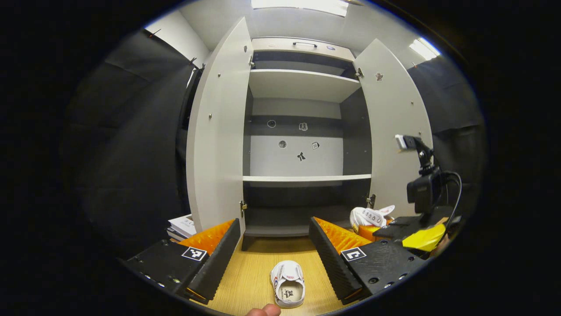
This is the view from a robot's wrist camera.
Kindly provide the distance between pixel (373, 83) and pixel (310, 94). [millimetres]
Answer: ~315 millimetres
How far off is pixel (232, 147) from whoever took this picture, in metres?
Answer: ~0.334 metres
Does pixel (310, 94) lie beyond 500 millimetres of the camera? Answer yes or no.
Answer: yes
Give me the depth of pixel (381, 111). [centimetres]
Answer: ~35.5 centimetres
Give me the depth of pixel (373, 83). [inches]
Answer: ~14.2 inches
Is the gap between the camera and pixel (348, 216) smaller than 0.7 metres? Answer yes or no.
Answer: yes
